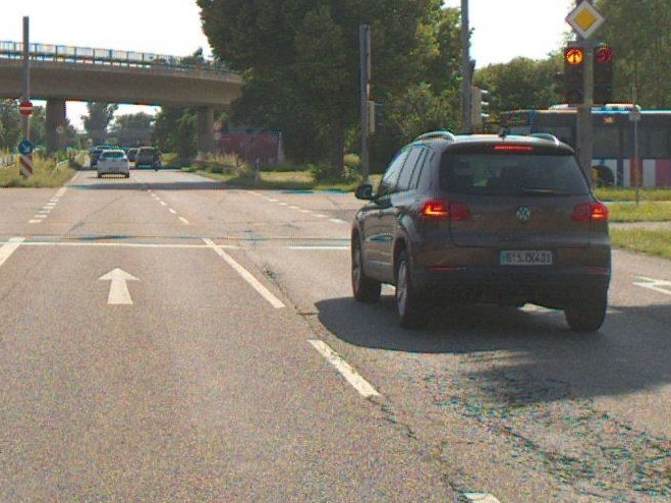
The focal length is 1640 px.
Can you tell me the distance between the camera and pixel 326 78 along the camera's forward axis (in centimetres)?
7315

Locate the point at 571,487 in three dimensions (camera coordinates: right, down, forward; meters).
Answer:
(1.07, 1.02, 7.78)

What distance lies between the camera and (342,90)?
3029 inches

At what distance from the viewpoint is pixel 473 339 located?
13.9 metres

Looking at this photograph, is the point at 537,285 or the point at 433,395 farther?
the point at 537,285

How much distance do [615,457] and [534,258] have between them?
216 inches

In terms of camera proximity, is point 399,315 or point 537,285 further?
point 399,315

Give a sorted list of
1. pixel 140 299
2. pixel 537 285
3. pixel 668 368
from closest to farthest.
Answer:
1. pixel 668 368
2. pixel 537 285
3. pixel 140 299

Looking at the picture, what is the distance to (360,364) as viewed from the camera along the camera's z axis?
12.0 m

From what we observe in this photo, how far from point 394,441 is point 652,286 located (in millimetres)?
11501

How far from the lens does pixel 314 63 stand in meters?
72.6

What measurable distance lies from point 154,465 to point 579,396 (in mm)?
3659

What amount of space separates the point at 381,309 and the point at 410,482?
28.1ft

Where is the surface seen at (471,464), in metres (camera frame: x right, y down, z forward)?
(0.66, 0.99, 8.24)

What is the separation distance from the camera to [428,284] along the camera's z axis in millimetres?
14153

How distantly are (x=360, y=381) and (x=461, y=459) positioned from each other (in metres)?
2.82

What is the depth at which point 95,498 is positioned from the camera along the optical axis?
23.5 ft

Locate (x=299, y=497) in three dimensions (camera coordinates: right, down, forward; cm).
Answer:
(-17, 104, 740)

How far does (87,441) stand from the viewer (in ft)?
28.2

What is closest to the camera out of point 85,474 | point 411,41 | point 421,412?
point 85,474

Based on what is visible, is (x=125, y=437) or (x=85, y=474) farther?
(x=125, y=437)

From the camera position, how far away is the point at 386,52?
73.6 m

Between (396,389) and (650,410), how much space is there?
63.1 inches
